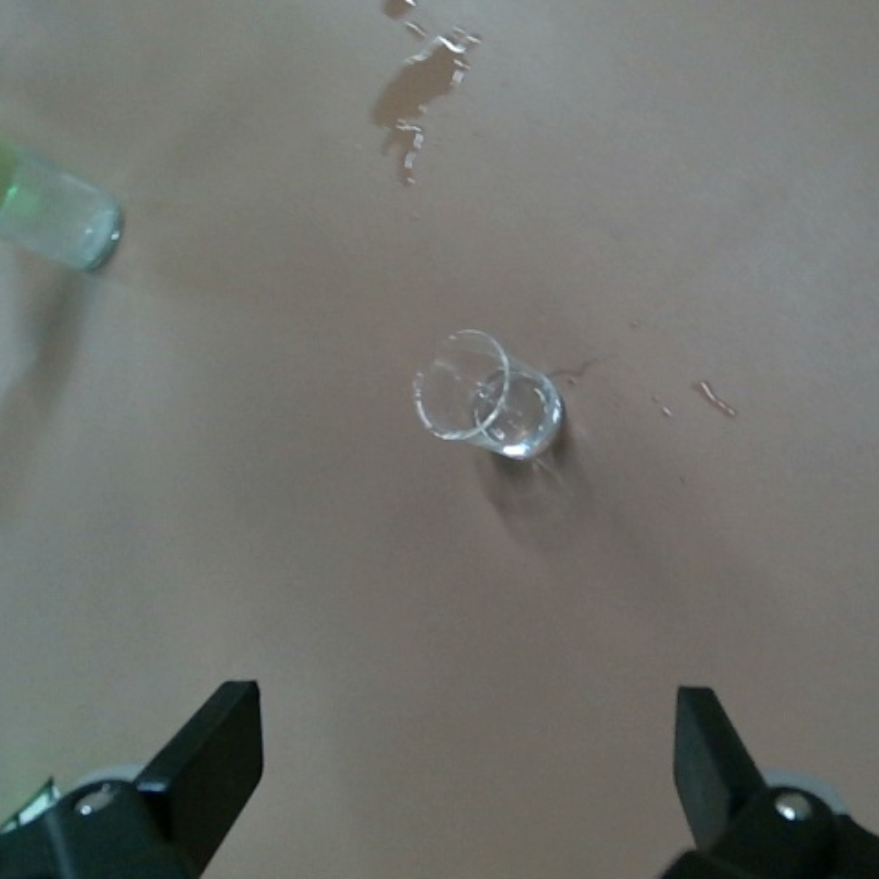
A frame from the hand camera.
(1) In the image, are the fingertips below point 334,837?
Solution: no
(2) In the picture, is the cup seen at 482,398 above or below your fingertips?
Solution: above
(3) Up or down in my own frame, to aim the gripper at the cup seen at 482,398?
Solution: up
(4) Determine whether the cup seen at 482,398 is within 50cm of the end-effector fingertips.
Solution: yes
